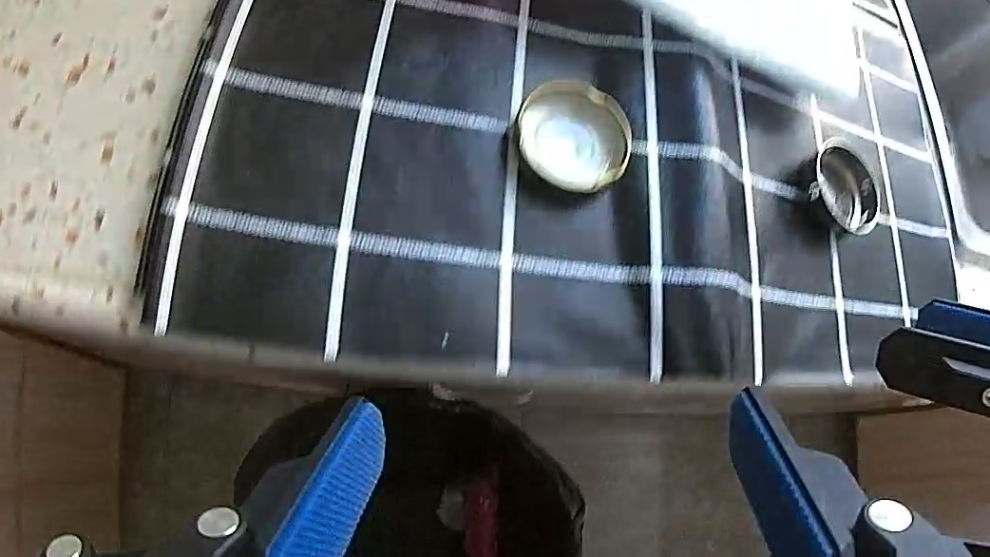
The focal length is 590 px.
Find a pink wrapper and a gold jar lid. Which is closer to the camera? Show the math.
Pink wrapper: at (485, 524), depth ≈ 49.1 cm
Gold jar lid: at (573, 135), depth ≈ 20.6 cm
Compare the depths: 20.6 < 49.1
Closer: gold jar lid
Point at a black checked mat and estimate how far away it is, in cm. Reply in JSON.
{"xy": [416, 153], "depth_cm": 18.4}
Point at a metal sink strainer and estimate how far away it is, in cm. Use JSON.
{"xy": [846, 183], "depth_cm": 25.0}
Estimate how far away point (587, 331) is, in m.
0.188
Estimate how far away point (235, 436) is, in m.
0.728
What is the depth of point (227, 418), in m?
0.729
